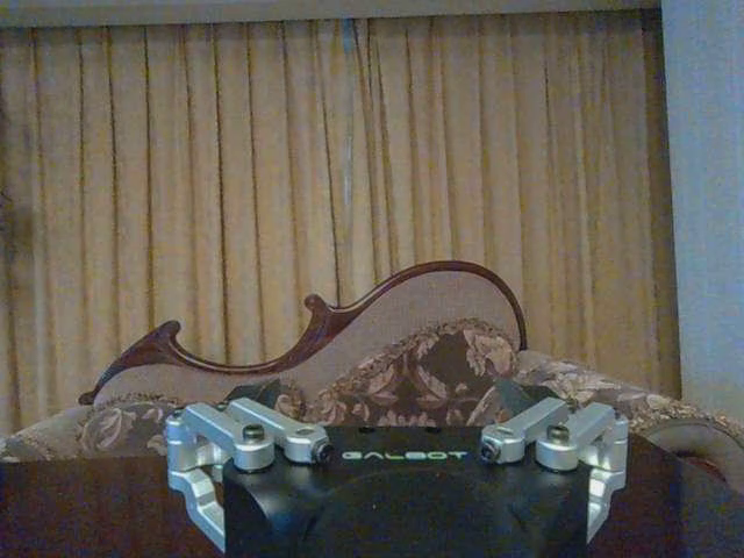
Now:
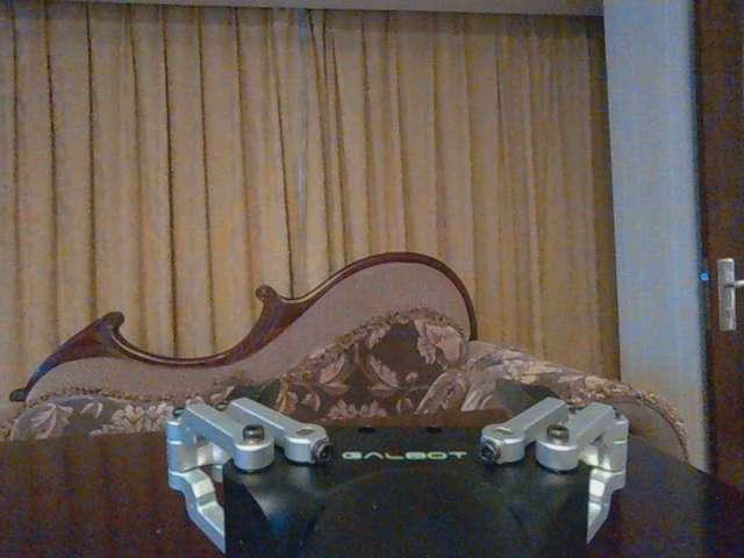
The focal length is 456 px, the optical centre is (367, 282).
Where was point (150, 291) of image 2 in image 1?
[203, 299]
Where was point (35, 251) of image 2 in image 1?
[99, 262]
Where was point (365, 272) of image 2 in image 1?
[412, 281]
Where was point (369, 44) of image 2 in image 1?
[413, 50]
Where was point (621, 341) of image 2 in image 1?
[682, 351]
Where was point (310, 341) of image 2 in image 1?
[359, 350]
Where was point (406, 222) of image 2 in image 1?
[452, 229]
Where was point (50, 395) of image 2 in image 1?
[115, 401]
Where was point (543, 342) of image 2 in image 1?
[596, 352]
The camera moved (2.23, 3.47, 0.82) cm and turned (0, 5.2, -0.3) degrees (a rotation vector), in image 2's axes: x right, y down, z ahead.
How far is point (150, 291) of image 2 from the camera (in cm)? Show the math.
In image 1: (203, 299)
Lens distortion: small
Corrected for the turn = (203, 299) rotated by (0, -5.2, 0.3) degrees = (154, 299)
Parallax in y = 299 - 291 = 8 px, too small to triangulate
Estimated depth ~ 214.0 cm
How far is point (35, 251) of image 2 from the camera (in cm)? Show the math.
In image 1: (99, 262)
Lens distortion: small
Corrected for the turn = (99, 262) rotated by (0, -5.2, 0.3) degrees = (40, 259)
Parallax in y = 259 - 251 = 8 px, too small to triangulate
Estimated depth ~ 208.1 cm
